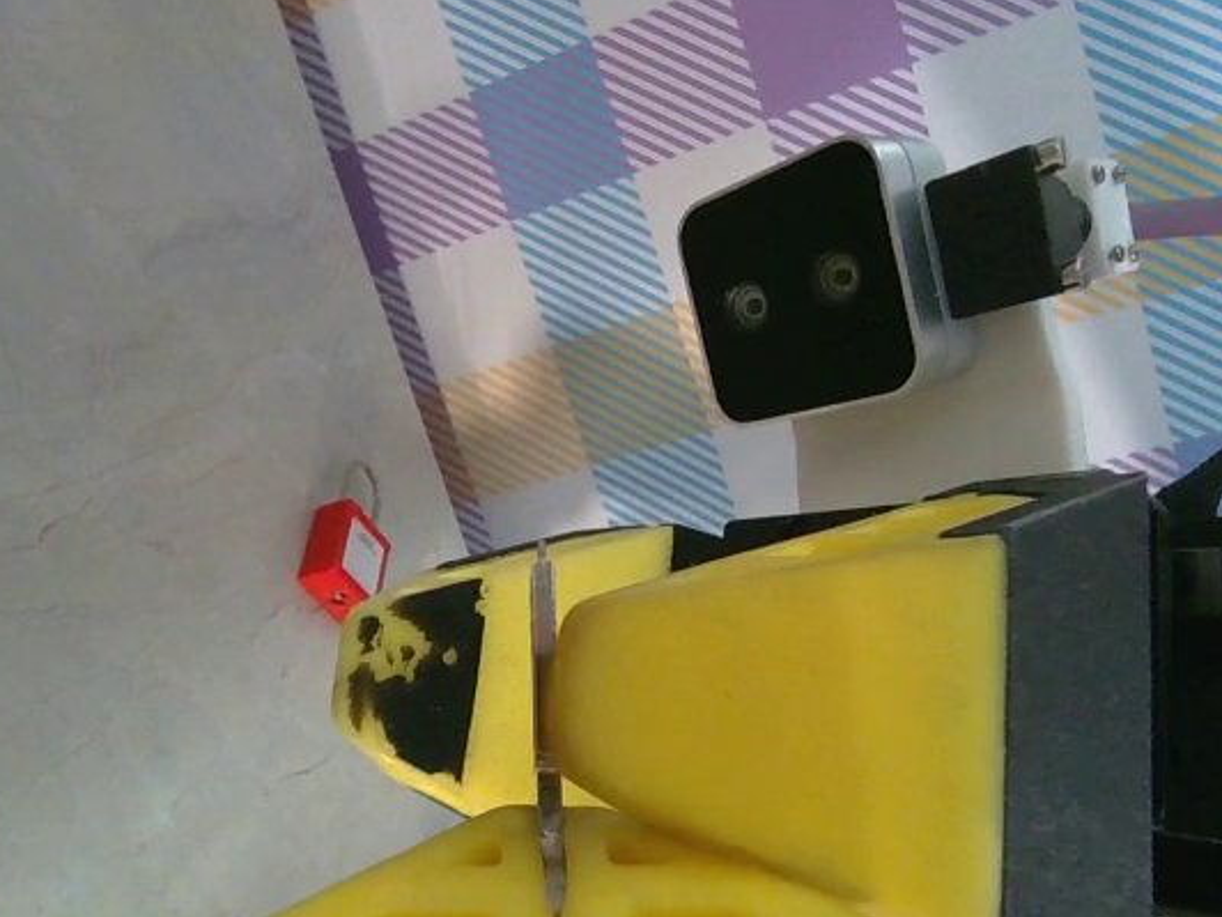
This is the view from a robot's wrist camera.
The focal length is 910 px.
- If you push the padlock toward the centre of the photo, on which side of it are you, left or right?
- left
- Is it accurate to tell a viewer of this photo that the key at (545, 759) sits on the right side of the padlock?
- yes
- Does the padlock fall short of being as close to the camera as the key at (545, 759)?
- yes
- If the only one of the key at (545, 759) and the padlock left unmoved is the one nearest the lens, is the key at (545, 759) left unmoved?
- yes
